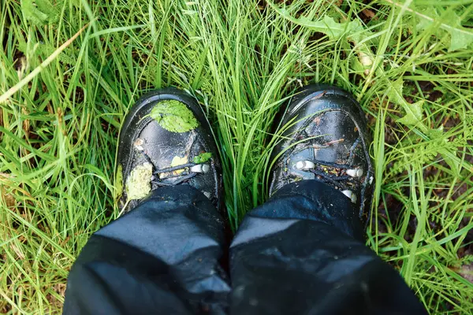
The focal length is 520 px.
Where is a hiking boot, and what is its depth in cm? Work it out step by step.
Pixel: (325, 145)
Edges: (298, 93), (364, 220)
Size in pixels = sqrt((364 - 298)^2 + (220 - 93)^2) = 143 px
Real size ≈ 15.5 cm
Distance from the camera = focal length * real size / size in pixels = 520 * 15.5 / 143 = 56.4 cm
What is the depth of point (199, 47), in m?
0.542
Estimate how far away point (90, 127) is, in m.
0.561
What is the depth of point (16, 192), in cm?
55.5
